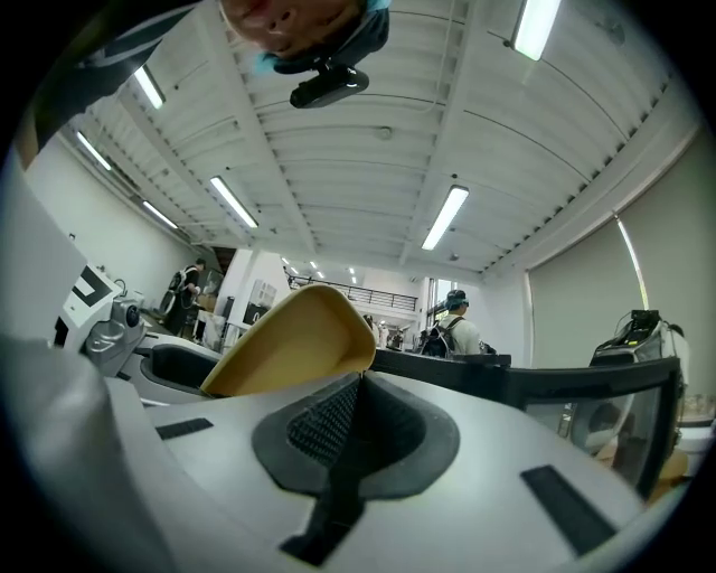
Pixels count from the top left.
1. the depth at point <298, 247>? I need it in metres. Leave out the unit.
3.91
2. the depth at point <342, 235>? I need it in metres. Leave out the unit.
3.42
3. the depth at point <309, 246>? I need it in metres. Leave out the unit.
3.76
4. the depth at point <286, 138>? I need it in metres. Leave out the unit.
1.65
